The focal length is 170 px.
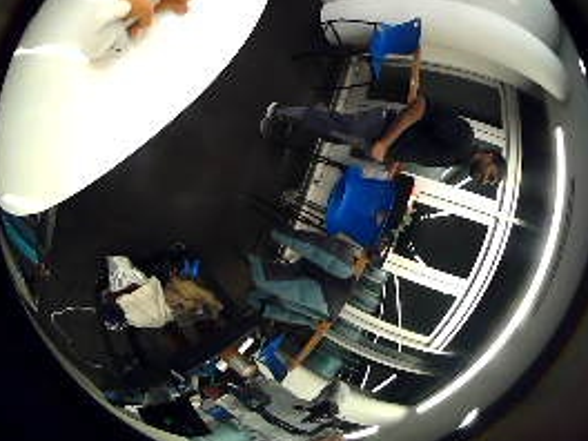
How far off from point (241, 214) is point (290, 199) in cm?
71.8

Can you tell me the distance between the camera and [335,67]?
156.3cm

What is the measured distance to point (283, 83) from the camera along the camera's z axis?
3.687 feet

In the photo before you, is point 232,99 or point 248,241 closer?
point 232,99

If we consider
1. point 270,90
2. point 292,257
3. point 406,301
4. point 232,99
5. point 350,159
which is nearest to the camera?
point 232,99

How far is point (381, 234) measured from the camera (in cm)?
90.7

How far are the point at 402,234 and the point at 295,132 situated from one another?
2107 mm

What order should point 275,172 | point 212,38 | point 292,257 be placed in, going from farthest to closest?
1. point 292,257
2. point 275,172
3. point 212,38

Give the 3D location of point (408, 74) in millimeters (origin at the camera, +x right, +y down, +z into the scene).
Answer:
(1536, -1720, 1262)

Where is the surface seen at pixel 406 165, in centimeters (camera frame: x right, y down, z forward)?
(131.2, -54.6, 160.7)

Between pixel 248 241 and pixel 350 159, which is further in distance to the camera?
pixel 350 159

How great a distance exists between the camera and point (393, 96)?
59.92 inches

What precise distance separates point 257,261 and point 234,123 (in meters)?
0.971

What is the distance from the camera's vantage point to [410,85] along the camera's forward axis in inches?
38.22

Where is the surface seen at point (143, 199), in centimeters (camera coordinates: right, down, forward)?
(-86.3, -5.3, 74.4)

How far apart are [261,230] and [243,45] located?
1716 mm

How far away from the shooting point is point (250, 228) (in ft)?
5.443

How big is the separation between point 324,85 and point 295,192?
1425 millimetres

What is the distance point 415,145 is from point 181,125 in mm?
1333

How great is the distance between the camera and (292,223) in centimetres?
209.5

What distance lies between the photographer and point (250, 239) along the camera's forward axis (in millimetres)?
1734

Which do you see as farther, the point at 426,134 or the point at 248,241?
the point at 248,241

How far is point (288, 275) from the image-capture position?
1069mm
